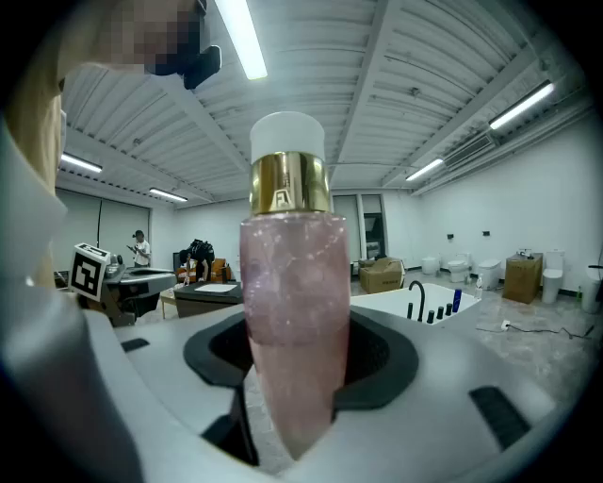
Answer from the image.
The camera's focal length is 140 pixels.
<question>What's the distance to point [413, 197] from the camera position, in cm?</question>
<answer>395.0 centimetres</answer>
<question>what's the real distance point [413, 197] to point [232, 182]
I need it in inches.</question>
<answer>221.1 inches</answer>
